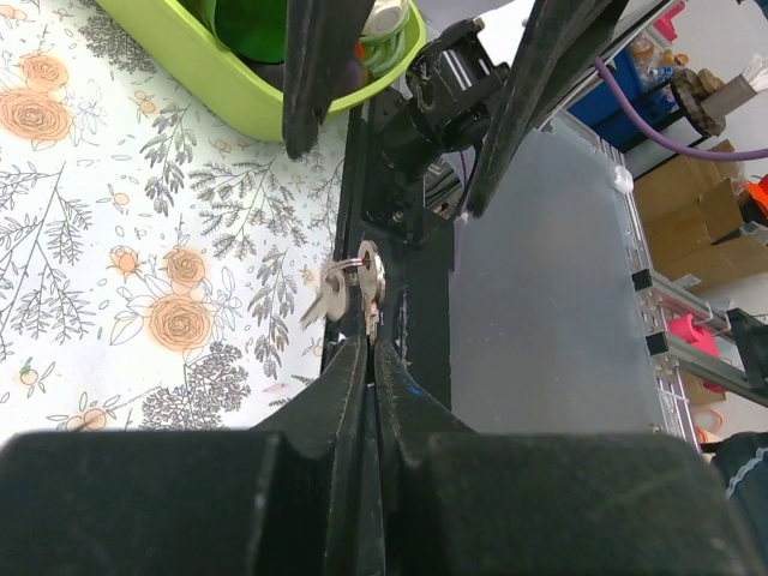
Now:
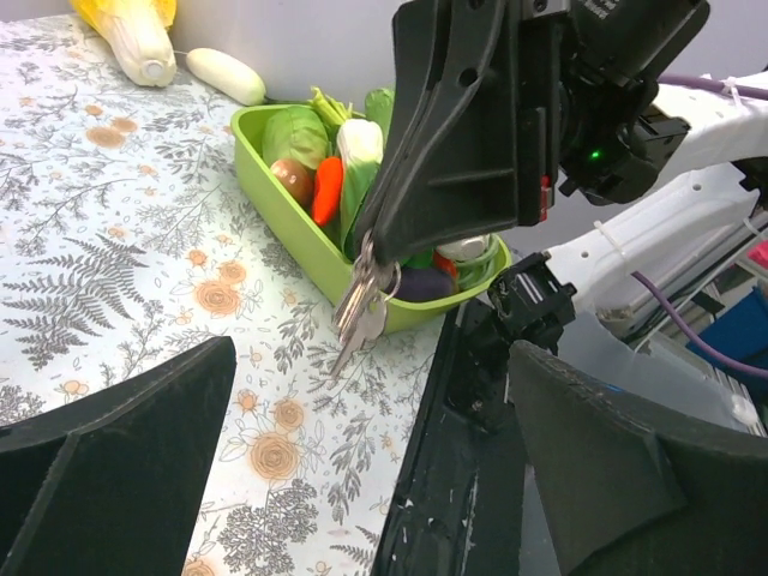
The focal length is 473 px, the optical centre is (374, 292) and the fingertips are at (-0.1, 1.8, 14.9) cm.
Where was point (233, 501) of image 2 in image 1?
[143, 387]
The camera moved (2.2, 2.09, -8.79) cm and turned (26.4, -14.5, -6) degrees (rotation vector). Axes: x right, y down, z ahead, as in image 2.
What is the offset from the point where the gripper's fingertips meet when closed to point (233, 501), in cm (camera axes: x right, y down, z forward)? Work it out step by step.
In image 1: (143, 387)
Lens distortion: small
Corrected for the turn = (143, 387) rotated by (-26.4, 14.5, 6) degrees = (226, 609)
Disparity in y = 609 - 501 = 108 px
Pixels from centre = 609 - 292 = 317 px
Depth = (focal length * move down - pixels from centre * move ahead) / disparity = (473 * 2.09 - 317 * (-8.79)) / 108 = (988.57 - (-2786.43)) / 108 = 3775 / 108 = 35.0 cm
Right of the camera ~ -10.6 cm
Down from the camera ~ 15.6 cm
Offset = (right, down, depth) - fingertips = (-10.6, 15.6, 35.0) - (-0.1, 1.8, 14.9) = (-10.5, 13.8, 20.1) cm
Between the fingers? no
